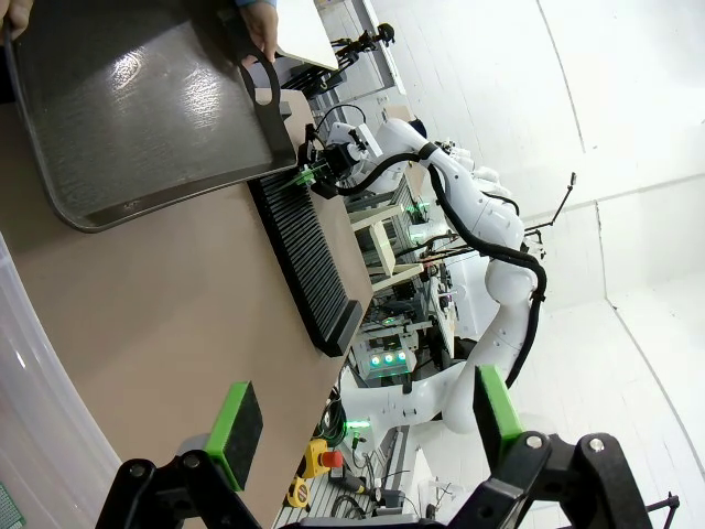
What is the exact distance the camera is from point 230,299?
53.6 cm

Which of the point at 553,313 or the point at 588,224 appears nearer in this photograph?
the point at 588,224

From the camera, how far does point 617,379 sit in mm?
3179

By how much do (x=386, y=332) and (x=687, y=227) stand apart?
4.09 m

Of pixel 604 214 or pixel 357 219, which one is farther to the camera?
pixel 604 214

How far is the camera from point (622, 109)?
3.42 m

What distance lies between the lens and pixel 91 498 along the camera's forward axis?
0.26 metres

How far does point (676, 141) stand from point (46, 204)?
17.211 feet

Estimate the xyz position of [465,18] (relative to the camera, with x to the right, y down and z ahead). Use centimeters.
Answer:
(117.5, -262.0, 346.7)

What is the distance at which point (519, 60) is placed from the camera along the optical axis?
11.554 ft

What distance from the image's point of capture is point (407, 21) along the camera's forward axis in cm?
361.5

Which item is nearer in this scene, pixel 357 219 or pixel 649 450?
pixel 357 219

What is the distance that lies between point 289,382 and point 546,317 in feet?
15.20

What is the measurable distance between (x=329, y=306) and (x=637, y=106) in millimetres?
4495

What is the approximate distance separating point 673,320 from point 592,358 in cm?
117.1

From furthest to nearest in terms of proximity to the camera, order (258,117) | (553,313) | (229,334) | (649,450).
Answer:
(553,313), (649,450), (258,117), (229,334)

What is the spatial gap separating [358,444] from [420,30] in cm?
402.4

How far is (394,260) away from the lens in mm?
2501

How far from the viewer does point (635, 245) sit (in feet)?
13.04

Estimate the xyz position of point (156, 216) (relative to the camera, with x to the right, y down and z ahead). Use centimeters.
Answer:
(-23.2, -6.4, 43.3)

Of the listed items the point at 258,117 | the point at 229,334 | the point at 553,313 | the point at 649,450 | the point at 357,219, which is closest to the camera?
the point at 229,334

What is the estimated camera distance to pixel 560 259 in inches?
169.14

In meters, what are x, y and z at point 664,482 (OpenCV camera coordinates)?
(2.396, 1.624, 2.057)
